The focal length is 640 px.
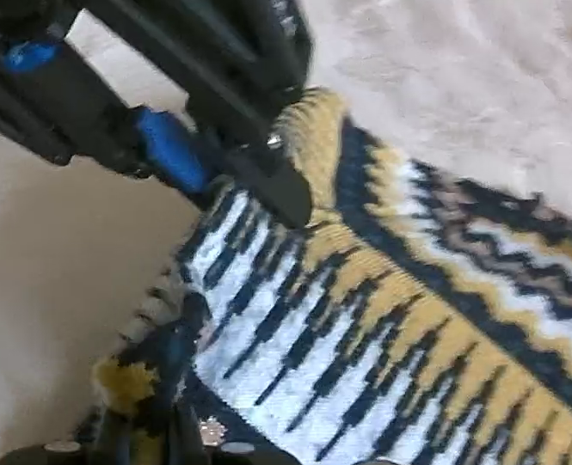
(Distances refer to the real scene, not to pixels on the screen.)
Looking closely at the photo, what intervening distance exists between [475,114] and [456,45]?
10.1cm

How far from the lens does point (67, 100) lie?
0.173 metres

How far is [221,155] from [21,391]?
0.132 m

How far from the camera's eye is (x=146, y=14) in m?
0.147

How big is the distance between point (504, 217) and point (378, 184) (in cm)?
6.5

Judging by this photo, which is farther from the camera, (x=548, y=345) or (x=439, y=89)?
(x=439, y=89)

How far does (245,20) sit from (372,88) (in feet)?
0.932

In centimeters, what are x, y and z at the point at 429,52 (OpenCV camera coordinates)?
(11.6, -14.1, 47.9)

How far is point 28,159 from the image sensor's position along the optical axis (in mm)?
332

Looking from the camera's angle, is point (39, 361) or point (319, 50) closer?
point (39, 361)

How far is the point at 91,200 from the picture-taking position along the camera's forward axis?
317 millimetres

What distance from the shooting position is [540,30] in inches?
21.35

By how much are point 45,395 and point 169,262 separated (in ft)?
0.290

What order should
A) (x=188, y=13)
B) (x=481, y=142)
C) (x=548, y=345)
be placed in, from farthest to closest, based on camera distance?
(x=481, y=142)
(x=548, y=345)
(x=188, y=13)

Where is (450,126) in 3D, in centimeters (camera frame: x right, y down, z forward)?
(10.9, -7.0, 40.7)

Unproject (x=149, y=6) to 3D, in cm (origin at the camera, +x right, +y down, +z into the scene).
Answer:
(-3.1, -5.5, 14.6)

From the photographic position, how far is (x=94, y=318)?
267mm

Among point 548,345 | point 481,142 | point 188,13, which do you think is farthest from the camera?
point 481,142

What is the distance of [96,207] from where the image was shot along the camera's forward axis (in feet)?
1.028

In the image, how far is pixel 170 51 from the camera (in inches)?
6.03

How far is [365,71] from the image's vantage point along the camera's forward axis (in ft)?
1.448

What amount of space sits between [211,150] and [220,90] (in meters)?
0.027
